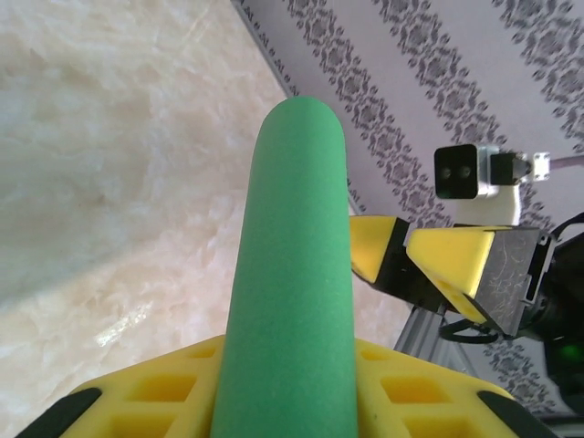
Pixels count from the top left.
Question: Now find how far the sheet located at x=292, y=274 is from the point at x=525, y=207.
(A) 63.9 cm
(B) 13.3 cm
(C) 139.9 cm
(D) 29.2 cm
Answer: A

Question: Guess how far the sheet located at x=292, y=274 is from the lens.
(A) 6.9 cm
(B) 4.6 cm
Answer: A

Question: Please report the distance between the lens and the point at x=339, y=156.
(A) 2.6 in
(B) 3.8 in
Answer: B

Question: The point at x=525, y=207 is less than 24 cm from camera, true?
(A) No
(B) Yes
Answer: A

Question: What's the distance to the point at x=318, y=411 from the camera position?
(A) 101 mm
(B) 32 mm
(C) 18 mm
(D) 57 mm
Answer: D

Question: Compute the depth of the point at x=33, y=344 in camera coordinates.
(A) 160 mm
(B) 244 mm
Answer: B

